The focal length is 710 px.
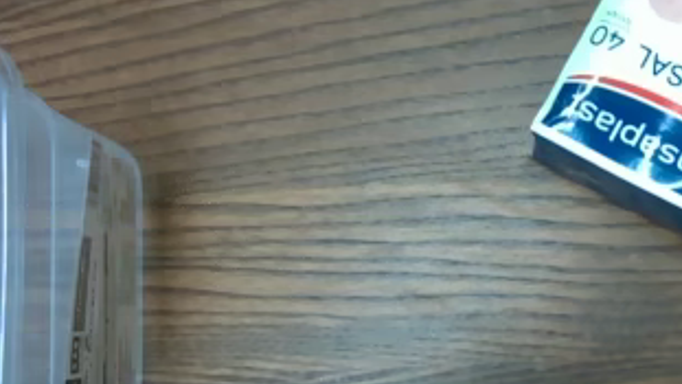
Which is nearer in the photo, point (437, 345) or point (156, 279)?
point (437, 345)

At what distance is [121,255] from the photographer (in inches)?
10.66

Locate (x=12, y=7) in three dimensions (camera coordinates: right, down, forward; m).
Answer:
(-0.139, -0.077, 0.332)

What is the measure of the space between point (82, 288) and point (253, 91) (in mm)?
108

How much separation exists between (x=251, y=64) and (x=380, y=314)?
11.5 centimetres

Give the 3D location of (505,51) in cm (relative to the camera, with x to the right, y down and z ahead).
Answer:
(6.6, -5.5, 28.2)

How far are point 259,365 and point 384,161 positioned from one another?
0.312ft

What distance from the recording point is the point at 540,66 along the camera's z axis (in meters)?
0.278

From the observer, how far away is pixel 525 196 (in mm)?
271

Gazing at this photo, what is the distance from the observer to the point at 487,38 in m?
0.284

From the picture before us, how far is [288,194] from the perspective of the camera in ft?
0.958

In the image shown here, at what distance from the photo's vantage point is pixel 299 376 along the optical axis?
0.916 ft

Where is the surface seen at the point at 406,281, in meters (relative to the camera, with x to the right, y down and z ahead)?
(0.026, 0.035, 0.276)

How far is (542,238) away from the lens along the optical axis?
26.7 cm

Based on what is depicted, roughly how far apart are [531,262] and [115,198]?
0.506 feet

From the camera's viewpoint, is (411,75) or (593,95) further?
(411,75)

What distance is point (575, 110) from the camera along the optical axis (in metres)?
0.235

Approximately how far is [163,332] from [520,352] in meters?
0.144

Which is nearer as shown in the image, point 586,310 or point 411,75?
point 586,310

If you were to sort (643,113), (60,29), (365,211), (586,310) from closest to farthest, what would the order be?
(643,113) → (586,310) → (365,211) → (60,29)

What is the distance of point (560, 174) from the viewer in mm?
269

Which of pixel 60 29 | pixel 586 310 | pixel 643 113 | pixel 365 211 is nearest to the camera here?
pixel 643 113

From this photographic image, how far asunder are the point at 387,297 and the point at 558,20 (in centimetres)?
12.8
